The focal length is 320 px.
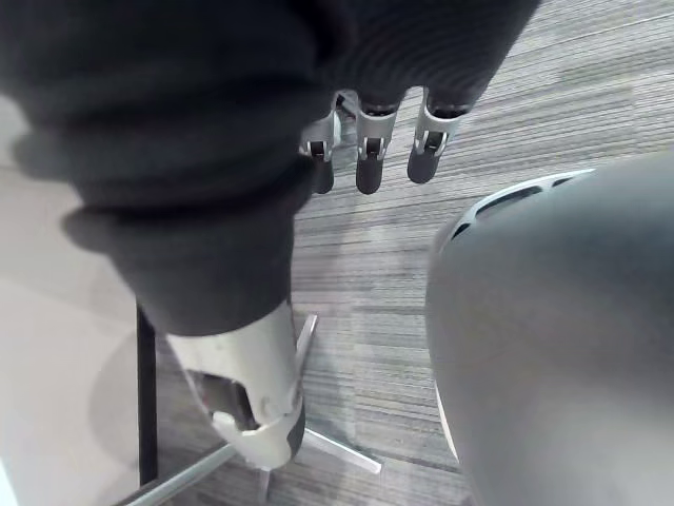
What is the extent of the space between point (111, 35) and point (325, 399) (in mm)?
723

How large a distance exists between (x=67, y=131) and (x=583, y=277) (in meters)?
0.141

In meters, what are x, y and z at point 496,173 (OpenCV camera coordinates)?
(0.292, -0.157, 0.558)

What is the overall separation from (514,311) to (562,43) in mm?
637

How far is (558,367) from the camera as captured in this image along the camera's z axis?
0.105m

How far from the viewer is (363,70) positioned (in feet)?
0.192

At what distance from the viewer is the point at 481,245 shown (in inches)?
5.74

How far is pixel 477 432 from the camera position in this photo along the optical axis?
0.119m

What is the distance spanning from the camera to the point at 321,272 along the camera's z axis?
2.295ft

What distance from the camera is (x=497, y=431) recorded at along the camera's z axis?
0.113m

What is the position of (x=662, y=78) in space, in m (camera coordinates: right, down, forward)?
(0.502, -0.277, 0.466)

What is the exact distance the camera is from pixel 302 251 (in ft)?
2.370

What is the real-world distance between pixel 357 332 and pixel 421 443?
0.232 meters

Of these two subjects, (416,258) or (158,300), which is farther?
(416,258)

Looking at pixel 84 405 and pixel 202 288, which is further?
pixel 84 405

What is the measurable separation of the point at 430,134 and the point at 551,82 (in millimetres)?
571

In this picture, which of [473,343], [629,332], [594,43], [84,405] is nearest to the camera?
[629,332]

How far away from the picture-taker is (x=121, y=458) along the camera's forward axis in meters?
0.883

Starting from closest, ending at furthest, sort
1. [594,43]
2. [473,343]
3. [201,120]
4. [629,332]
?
1. [201,120]
2. [629,332]
3. [473,343]
4. [594,43]

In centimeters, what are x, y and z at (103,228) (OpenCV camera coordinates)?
(-3.1, -0.5, 4.4)

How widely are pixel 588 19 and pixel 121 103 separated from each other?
2.466 ft

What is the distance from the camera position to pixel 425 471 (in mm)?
589

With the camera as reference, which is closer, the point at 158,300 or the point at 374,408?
the point at 158,300
